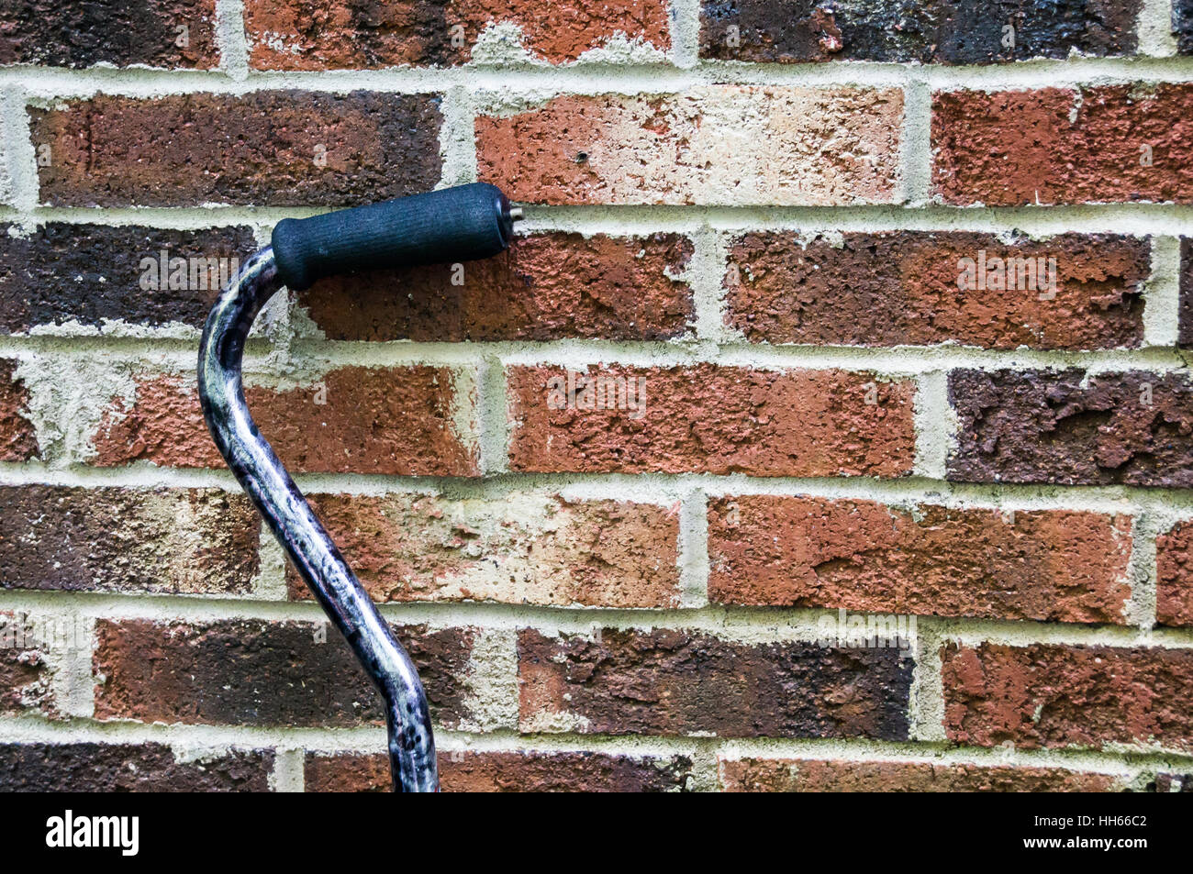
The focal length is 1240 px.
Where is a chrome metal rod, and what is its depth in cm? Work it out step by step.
Position in the image: (309, 528)
Edges: (214, 309), (429, 791)
Size in the image = sqrt((429 - 214)^2 + (791 - 309)^2) = 528 px
Physical size: about 23.5 cm
Depth = focal length * physical size / size in the image = 1240 * 23.5 / 528 = 55.2 cm
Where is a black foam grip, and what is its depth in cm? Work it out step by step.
Position in the image: (394, 235)
Edges: (274, 254), (508, 214)
Size in the image = sqrt((508 - 274)^2 + (254 - 214)^2) = 237 px
Physical size: about 10.8 cm
Depth = focal length * physical size / size in the image = 1240 * 10.8 / 237 = 56.5 cm
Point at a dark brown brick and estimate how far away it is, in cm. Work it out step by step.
Position in the image: (933, 293)
Edges: (726, 285), (1141, 293)
Size in the image = sqrt((1141 - 726)^2 + (293 - 285)^2) = 415 px
Physical size: about 20.1 cm
Depth = focal length * physical size / size in the image = 1240 * 20.1 / 415 = 60.1 cm
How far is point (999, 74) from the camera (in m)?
0.59
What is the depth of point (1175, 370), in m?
0.60
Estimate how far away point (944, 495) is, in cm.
61.2
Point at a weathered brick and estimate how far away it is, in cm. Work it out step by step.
Position in the image: (919, 559)
Edges: (708, 548), (1128, 570)
Size in the image = sqrt((1128 - 708)^2 + (570 - 548)^2) = 421 px
Physical size: about 20.8 cm
Depth = focal length * physical size / size in the image = 1240 * 20.8 / 421 = 61.3 cm
